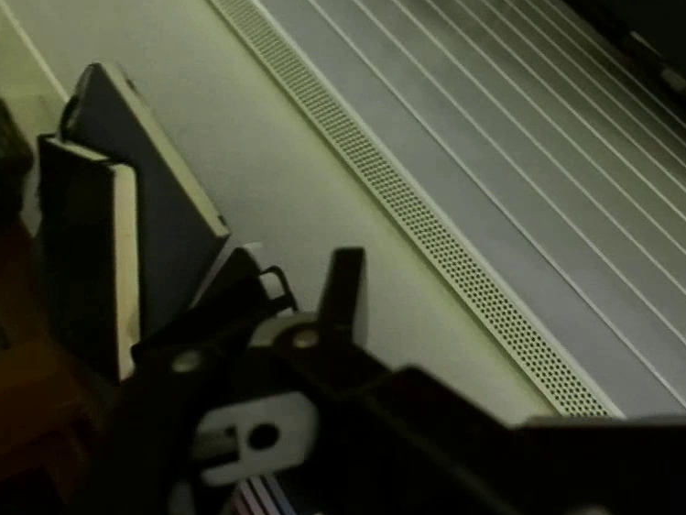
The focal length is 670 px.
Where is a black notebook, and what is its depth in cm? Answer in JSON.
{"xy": [85, 181], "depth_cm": 40.6}
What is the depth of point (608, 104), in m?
0.878
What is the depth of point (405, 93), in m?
0.608
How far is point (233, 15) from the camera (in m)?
0.614
